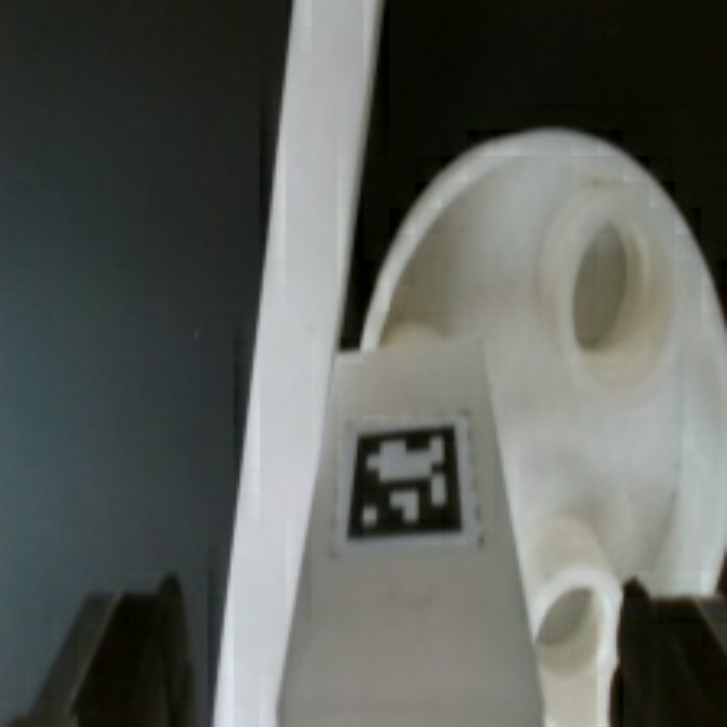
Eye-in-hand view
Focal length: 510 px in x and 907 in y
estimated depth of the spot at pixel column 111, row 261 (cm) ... 16.6
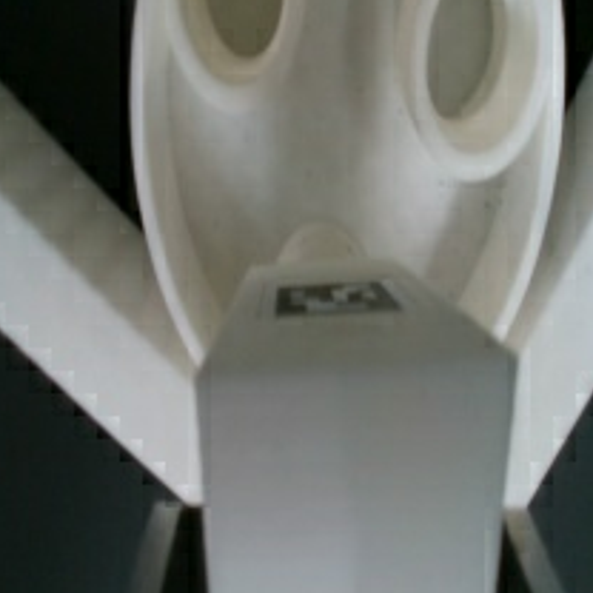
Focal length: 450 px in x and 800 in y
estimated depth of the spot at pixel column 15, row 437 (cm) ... 16.6
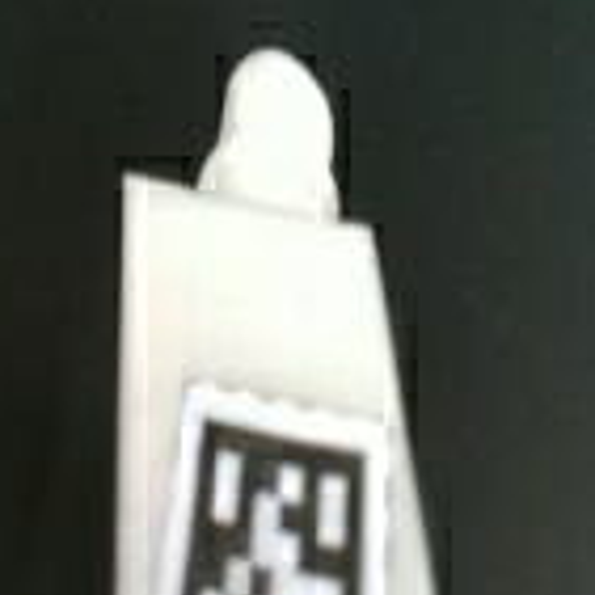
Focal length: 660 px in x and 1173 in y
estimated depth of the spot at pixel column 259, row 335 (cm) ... 7.9
